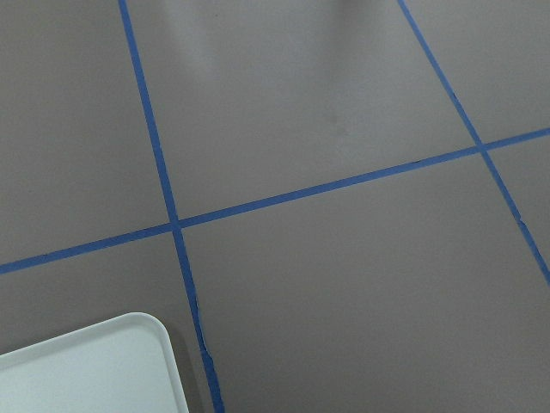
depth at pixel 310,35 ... 558mm
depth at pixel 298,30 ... 559mm
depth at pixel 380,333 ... 424mm
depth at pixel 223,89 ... 511mm
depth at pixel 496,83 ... 565mm
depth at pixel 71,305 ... 399mm
